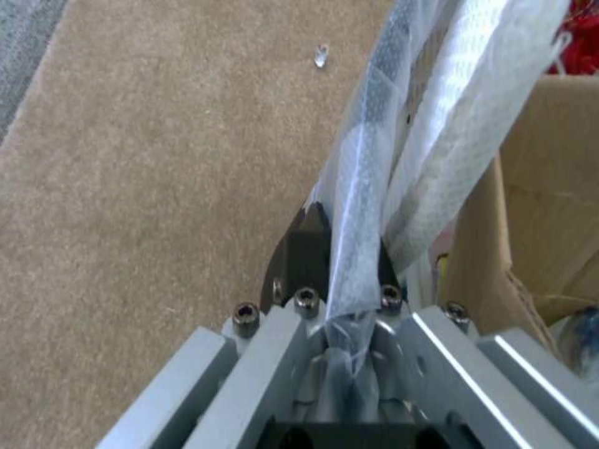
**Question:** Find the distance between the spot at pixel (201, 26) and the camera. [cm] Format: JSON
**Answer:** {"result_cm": 48}

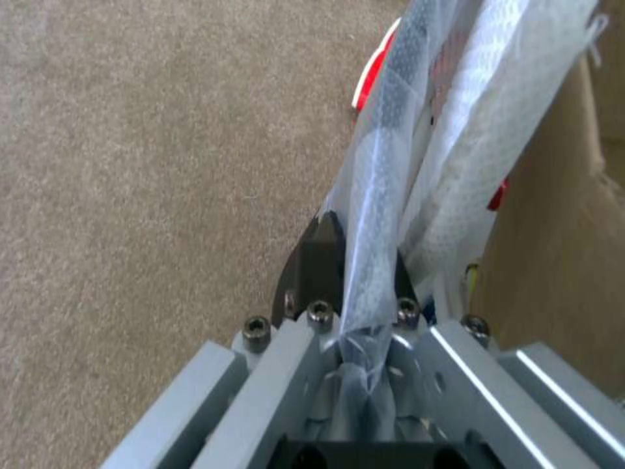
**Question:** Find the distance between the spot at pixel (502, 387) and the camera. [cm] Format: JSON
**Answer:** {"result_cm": 7}

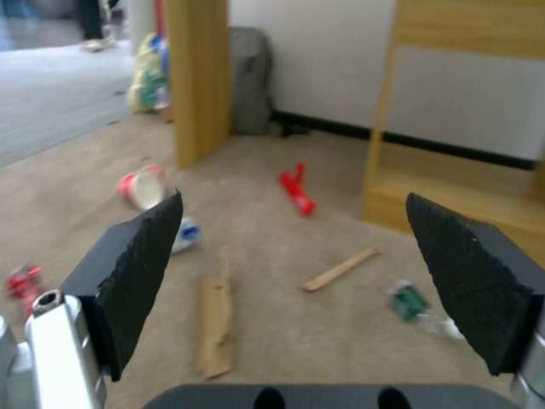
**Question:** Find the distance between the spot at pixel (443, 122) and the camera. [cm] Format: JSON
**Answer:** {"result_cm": 125}

